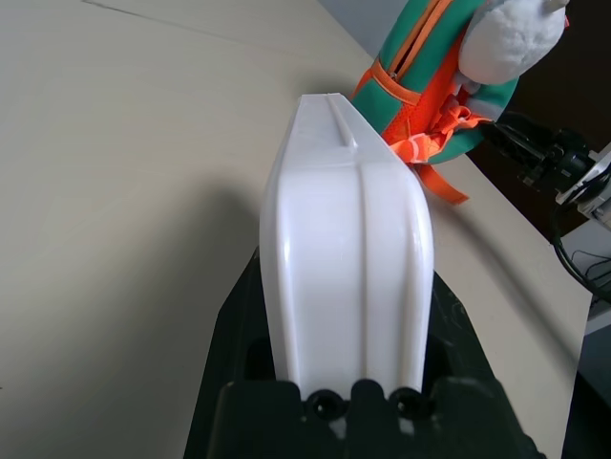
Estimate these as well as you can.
* **depth excess of the spot at (205, 55) over the spot at (280, 270) (cm):** 36
* **the spot at (112, 298) observed depth (cm):** 19
* **the spot at (396, 81) z distance from camera (cm):** 38
* **the spot at (66, 72) camera depth (cm):** 28
